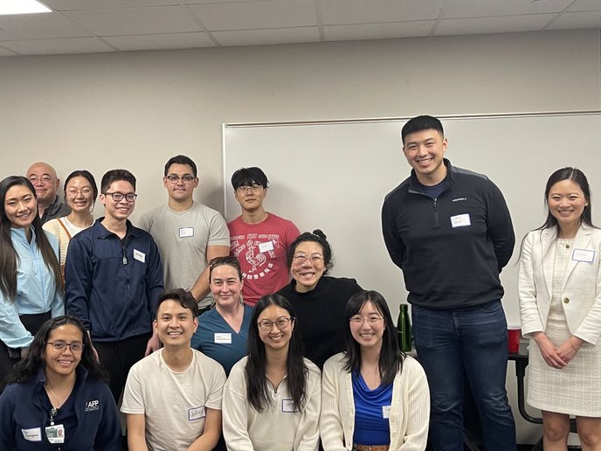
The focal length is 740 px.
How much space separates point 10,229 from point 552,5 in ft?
9.09

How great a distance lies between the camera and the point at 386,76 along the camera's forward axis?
4.35 meters

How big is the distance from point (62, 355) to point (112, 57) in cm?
225

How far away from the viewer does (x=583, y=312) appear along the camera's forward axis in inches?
119

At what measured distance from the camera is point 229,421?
118 inches

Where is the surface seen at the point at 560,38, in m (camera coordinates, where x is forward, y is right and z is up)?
(4.28, 1.46, 1.06)

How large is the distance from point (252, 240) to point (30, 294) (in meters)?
1.18

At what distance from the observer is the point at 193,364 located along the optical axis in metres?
3.06

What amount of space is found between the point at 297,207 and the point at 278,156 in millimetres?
320

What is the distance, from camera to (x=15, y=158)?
14.7 feet

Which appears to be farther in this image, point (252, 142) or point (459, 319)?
point (252, 142)

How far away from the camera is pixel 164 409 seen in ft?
9.84

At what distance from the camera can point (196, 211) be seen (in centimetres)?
393

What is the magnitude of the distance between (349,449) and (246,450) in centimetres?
42

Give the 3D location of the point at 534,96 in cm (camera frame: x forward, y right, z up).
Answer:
(431, 132, 74)

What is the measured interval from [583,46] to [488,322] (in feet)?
6.15

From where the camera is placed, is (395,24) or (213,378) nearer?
(213,378)

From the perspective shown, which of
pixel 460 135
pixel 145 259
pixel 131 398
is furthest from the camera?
pixel 460 135

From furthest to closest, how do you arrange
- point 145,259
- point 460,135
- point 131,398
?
point 460,135, point 145,259, point 131,398

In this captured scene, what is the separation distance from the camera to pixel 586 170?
428 cm

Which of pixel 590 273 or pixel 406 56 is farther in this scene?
pixel 406 56

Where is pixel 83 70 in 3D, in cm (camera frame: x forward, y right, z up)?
(442, -133, 95)

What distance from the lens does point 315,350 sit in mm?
3263
